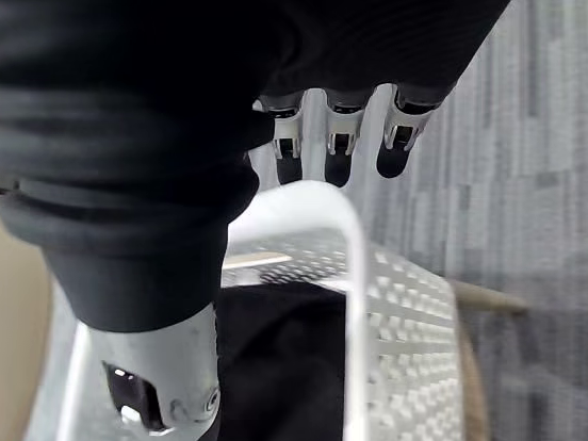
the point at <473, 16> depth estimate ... 0.066 metres.
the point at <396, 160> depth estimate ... 0.152 metres.
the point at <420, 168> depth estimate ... 0.673 metres.
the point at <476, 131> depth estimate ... 0.610 metres.
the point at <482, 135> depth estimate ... 0.600 metres.
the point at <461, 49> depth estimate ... 0.078 metres.
